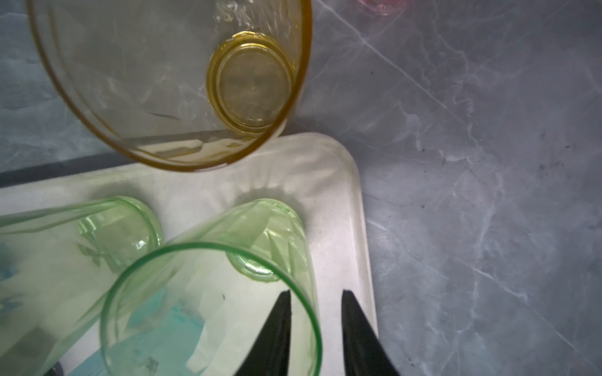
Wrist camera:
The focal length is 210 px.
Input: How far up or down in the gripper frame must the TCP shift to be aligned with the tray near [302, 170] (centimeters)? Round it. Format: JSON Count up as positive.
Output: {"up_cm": 2}
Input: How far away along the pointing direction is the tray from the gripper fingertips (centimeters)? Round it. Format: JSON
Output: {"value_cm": 8}
